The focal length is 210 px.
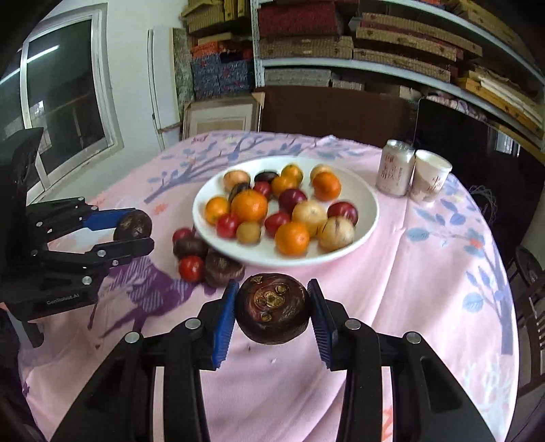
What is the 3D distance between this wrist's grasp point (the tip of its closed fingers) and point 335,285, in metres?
0.105

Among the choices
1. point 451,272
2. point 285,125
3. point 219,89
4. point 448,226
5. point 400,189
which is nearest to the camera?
point 451,272

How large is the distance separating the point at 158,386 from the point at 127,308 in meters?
0.103

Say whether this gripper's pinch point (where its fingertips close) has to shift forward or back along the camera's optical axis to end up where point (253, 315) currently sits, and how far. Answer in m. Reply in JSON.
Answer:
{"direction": "back", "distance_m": 0.031}

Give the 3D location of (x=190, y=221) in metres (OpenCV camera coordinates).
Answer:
(-0.125, -0.015, 0.298)

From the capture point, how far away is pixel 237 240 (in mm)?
255

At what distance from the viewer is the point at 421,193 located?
299mm

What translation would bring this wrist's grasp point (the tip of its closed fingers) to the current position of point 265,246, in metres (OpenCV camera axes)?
(-0.011, -0.019, 0.118)

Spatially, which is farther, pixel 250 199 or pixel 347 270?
pixel 250 199

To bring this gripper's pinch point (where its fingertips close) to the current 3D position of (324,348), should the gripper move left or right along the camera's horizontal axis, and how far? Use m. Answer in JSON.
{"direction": "right", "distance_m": 0.020}

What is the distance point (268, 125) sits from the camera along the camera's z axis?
1.157 metres

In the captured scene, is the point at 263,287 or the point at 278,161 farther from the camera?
the point at 278,161

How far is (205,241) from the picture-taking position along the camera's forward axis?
8.91 inches

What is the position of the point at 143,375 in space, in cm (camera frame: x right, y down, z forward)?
(-4.5, 5.0, 4.9)

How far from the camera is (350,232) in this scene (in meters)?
0.208

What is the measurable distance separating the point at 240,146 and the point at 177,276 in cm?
42.7

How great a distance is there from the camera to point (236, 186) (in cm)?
30.1

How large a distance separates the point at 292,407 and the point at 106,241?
0.360m

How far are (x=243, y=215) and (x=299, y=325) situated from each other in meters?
0.178

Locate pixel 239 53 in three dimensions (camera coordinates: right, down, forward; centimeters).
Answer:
(-24.8, -129.9, 110.3)

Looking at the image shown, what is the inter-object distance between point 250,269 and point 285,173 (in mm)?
170

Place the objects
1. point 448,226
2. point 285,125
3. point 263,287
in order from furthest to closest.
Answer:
1. point 285,125
2. point 448,226
3. point 263,287

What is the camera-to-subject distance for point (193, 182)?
0.395 meters

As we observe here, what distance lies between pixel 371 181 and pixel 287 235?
0.841ft

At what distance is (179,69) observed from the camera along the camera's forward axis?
1.093 m

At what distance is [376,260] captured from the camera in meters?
0.229

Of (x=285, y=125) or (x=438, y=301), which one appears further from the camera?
(x=285, y=125)
